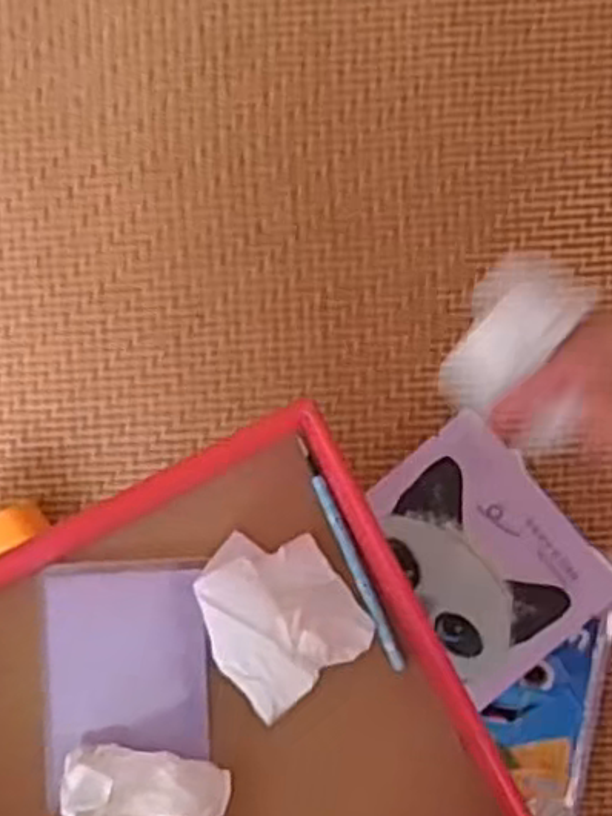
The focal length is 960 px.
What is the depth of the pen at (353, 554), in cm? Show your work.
Edges: (300, 439), (400, 671)
Real span across the view: about 10.6 cm
Apparent span = sqrt((400 - 300)^2 + (671 - 439)^2) = 253 px
Depth = focal length * real span / apparent span = 960 * 10.6 / 253 = 40.2 cm
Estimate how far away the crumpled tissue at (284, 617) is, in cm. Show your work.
Edges: (232, 533), (336, 666)
Real span across the view: about 6.9 cm
Apparent span = sqrt((336 - 232)^2 + (666 - 533)^2) = 169 px
Depth = focal length * real span / apparent span = 960 * 6.9 / 169 = 39.2 cm
